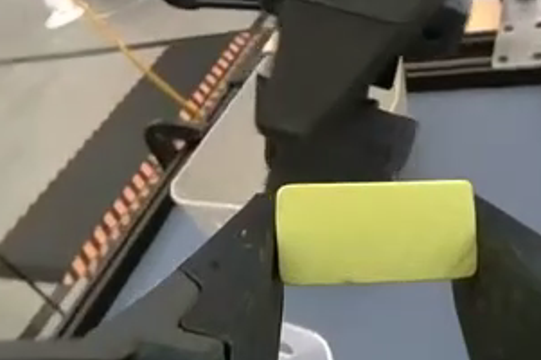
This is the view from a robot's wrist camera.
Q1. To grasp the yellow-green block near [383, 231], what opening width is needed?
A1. 1.5 centimetres

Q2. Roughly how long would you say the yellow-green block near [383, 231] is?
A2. 3.0 centimetres

